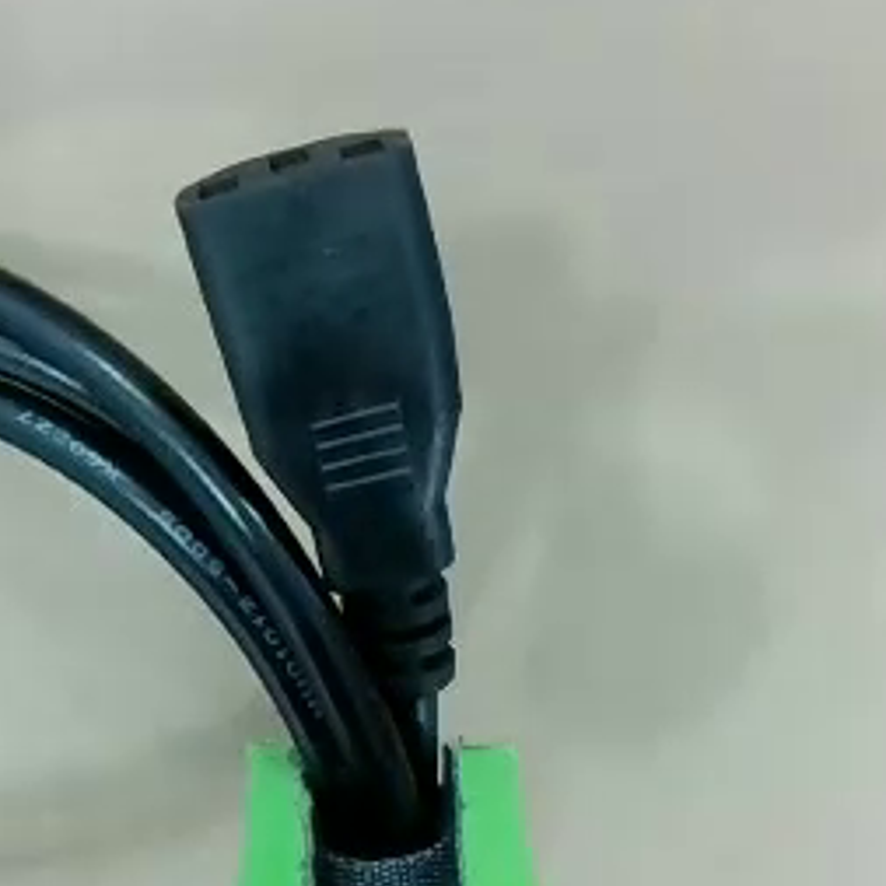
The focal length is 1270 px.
> teleop here, will the plug fit between the pads at 4 cm open?
yes
> How far from the camera would you say the plug is in cm? No need to be exact.
12 cm
